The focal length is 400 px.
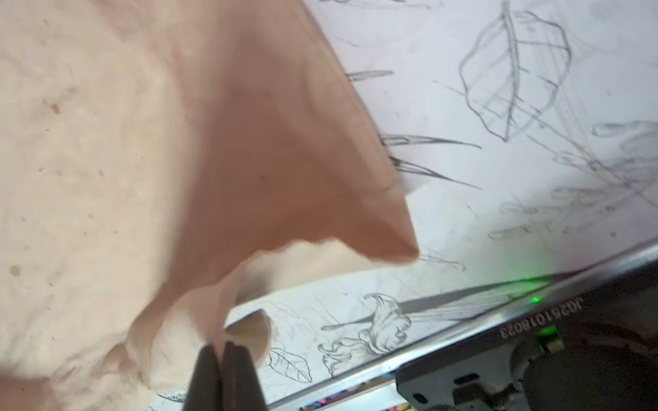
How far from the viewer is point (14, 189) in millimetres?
248

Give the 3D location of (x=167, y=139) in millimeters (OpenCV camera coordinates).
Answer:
(-93, -35, 216)

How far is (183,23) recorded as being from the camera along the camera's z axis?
178 mm

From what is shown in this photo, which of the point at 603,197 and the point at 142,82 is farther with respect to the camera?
the point at 603,197

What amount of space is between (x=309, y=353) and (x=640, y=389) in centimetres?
17.3

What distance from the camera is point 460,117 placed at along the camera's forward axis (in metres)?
0.206

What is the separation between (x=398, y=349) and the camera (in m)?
0.305

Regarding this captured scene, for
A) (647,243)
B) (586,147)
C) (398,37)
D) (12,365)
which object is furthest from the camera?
(12,365)

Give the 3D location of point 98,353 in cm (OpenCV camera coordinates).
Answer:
(-20.9, 12.7, 34.9)

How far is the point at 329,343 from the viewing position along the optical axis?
308 millimetres

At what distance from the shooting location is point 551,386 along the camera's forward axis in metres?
0.251

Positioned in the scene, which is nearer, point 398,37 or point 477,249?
point 398,37

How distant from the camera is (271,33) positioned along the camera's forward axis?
17.7 cm

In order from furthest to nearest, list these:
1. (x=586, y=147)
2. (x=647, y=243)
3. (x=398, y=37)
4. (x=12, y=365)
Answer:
1. (x=12, y=365)
2. (x=647, y=243)
3. (x=586, y=147)
4. (x=398, y=37)

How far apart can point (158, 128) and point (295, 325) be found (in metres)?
0.163

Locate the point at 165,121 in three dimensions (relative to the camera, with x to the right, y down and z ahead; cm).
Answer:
(-9.2, -4.3, 21.0)

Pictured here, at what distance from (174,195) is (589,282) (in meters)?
0.228

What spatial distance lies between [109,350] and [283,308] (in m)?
0.180

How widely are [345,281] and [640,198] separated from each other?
14.5 centimetres

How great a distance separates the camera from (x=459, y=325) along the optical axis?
286 millimetres

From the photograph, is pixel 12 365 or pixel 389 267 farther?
pixel 12 365

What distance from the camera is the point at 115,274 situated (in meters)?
0.290

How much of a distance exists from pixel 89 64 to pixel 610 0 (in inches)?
9.32
